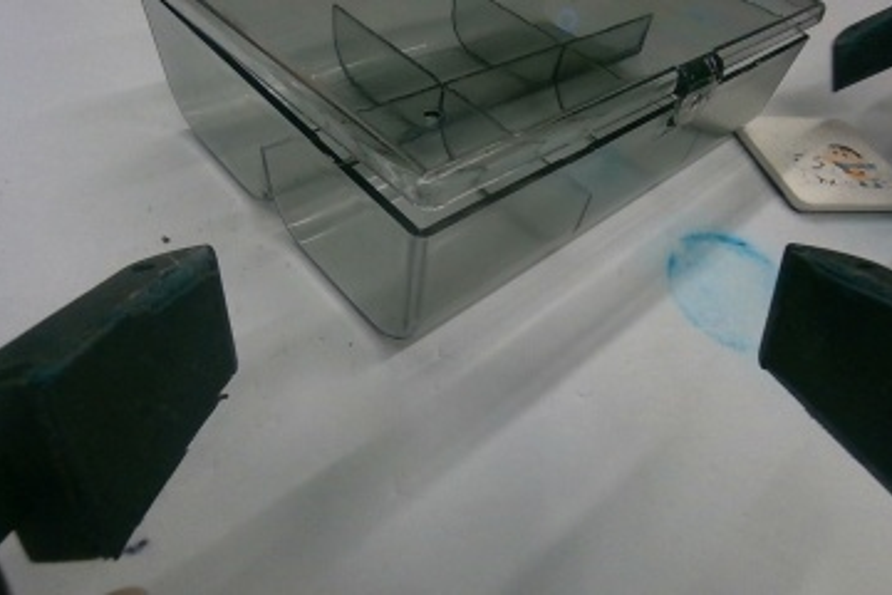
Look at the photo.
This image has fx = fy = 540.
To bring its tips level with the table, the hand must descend 3.7 cm.
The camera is 11.7 cm above the table.
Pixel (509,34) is 1.5 cm above the table.
